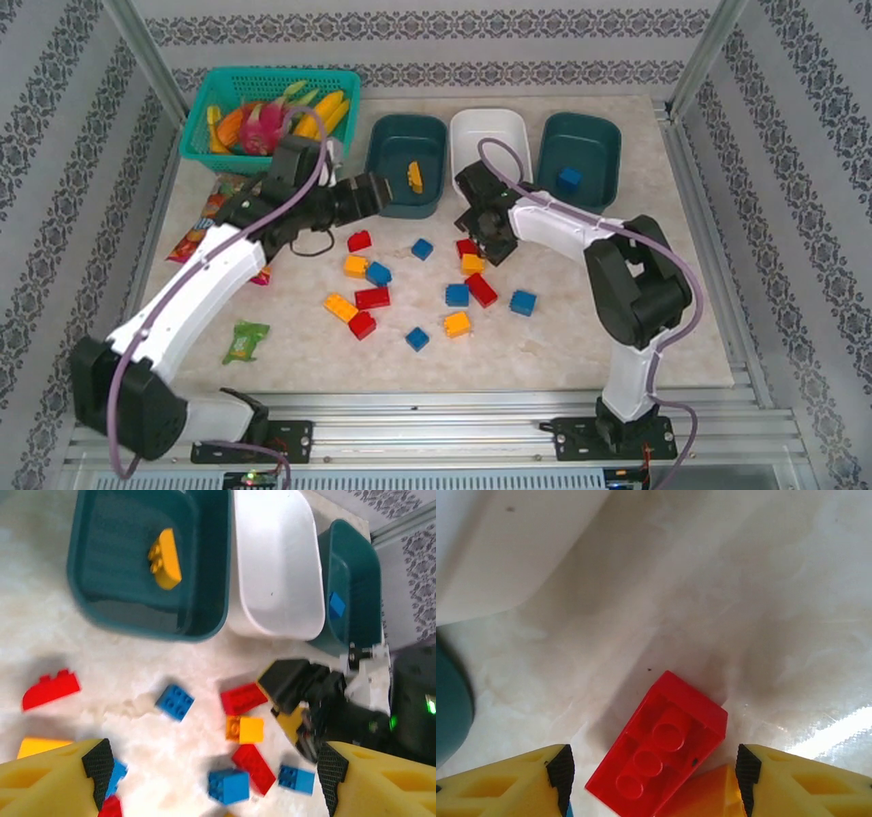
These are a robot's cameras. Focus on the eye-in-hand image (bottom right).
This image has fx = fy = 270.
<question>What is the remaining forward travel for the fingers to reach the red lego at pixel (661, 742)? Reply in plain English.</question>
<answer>About 10 mm along the axis.</answer>
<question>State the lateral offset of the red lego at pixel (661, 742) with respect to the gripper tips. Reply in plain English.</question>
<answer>My estimate is 2 mm to the right.</answer>
